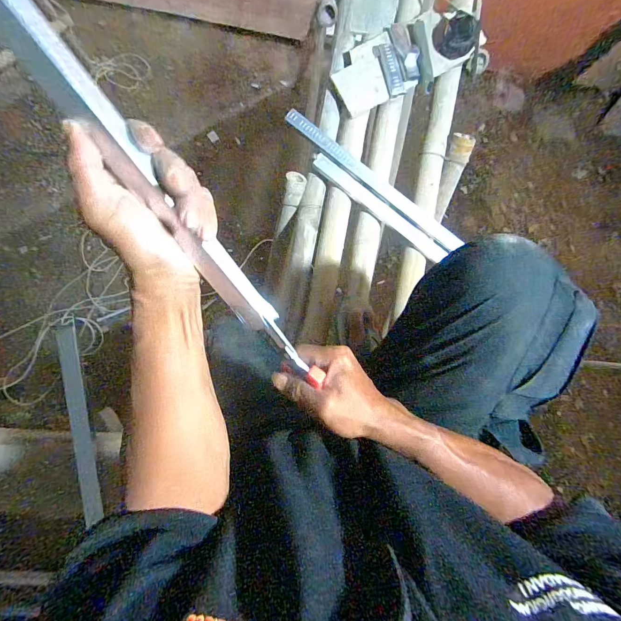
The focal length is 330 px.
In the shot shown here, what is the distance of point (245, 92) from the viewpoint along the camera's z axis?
7.778ft

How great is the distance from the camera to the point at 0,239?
2.008 metres

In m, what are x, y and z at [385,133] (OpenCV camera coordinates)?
(0.163, -0.387, 0.732)

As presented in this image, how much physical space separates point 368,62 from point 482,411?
0.733 metres

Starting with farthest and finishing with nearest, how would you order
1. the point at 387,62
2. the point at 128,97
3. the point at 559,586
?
the point at 128,97, the point at 387,62, the point at 559,586

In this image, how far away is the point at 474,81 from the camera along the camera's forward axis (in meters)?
0.774

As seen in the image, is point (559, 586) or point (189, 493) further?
point (189, 493)

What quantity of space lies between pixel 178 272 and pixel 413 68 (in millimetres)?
730

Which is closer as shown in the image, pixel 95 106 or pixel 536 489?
pixel 95 106

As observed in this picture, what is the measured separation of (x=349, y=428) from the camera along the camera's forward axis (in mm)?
314

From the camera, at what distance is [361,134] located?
72.2cm

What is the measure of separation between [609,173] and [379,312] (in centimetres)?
54.5

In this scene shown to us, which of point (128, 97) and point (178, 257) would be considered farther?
point (128, 97)

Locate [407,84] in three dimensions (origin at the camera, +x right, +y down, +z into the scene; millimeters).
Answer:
(207, -482, 715)

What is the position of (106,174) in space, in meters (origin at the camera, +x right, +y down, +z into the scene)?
(-0.146, -0.097, 0.239)

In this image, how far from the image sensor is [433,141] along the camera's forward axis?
735 millimetres

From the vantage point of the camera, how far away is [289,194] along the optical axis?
711mm

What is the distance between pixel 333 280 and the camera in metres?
0.686

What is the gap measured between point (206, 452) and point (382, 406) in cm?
16.9

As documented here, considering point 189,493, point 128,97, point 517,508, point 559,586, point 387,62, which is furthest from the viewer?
point 128,97

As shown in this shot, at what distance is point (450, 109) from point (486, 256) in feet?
1.904

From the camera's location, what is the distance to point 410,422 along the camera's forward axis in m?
0.334

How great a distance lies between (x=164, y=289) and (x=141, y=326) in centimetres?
3.6
